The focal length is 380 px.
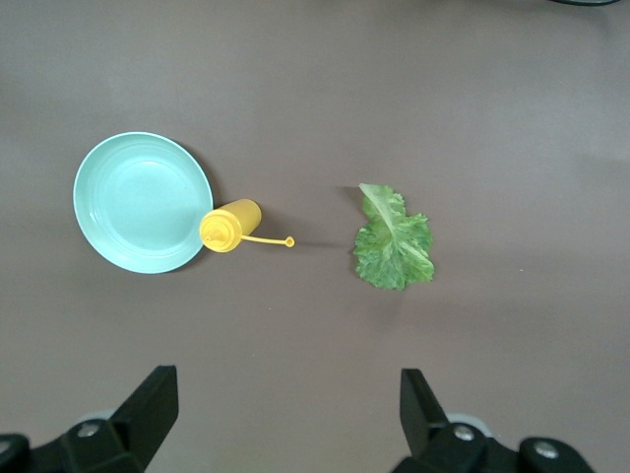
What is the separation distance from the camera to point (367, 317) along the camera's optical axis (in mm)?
581

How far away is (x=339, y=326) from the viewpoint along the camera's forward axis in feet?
1.920

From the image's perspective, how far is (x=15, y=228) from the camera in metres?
0.569

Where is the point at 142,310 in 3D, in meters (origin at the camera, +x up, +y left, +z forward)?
(-0.113, 0.272, 0.589)

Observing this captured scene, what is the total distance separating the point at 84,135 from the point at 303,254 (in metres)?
0.357

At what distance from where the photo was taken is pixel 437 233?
0.552m

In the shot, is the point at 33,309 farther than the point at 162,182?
Yes

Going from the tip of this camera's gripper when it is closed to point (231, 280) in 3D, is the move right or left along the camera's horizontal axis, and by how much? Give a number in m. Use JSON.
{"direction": "left", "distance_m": 0.118}

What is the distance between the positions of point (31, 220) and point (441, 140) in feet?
2.003

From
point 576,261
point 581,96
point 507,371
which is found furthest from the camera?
point 507,371

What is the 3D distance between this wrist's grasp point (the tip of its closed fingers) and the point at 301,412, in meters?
0.506

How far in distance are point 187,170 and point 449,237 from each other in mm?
385

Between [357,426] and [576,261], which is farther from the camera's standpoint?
[357,426]

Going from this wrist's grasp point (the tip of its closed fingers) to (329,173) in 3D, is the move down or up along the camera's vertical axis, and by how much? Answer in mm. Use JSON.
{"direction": "up", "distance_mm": 150}

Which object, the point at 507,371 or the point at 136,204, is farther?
the point at 507,371

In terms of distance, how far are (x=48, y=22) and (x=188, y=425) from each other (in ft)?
2.070

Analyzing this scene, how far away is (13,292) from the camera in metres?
0.589

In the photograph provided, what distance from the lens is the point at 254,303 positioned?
0.581 meters

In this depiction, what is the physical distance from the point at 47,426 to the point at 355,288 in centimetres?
57.0

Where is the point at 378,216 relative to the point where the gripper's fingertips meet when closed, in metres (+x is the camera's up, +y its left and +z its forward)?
(0.090, -0.097, 0.374)

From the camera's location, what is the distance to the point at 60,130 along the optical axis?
53.8 centimetres

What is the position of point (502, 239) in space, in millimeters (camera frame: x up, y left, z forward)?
(-3, -269, 551)

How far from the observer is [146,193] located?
54.6cm

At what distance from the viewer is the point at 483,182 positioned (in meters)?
0.535

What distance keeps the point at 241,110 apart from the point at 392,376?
45.9cm

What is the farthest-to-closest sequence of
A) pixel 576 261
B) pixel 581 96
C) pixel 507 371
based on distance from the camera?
pixel 507 371, pixel 576 261, pixel 581 96

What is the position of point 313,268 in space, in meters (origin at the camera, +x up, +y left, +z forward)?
(-0.045, 0.006, 0.568)
